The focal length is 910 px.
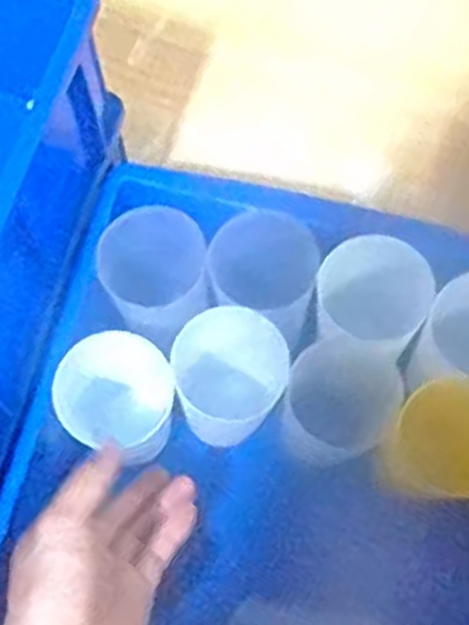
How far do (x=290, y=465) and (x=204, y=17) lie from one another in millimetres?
344

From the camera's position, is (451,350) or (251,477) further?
(251,477)

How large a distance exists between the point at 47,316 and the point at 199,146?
8.17 inches

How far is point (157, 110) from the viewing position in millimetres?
670

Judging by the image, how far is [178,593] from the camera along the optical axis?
0.53 metres

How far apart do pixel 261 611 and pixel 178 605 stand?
50mm

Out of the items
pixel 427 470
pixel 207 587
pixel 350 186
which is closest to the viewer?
pixel 427 470

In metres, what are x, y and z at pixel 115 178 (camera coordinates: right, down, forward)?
(-0.068, -0.077, 0.529)

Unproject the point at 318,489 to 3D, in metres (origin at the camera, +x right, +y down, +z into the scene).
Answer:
(0.051, 0.108, 0.544)

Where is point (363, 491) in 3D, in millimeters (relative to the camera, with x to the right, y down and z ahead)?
(77, 107, 534)

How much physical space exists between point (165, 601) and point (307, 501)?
103 millimetres

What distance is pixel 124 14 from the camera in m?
0.69

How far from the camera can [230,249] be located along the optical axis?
51.7 centimetres

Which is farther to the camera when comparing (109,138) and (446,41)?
(446,41)

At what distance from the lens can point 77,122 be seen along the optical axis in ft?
1.65

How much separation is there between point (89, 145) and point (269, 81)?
0.20 meters

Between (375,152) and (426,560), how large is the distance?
296 millimetres

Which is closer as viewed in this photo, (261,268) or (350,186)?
(261,268)

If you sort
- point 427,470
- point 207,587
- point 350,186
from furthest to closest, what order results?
point 350,186 > point 207,587 > point 427,470

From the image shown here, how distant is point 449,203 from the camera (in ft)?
2.10

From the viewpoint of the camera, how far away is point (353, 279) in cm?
50.6

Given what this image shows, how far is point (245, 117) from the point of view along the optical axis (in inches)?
26.06

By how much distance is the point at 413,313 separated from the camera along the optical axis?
502 mm
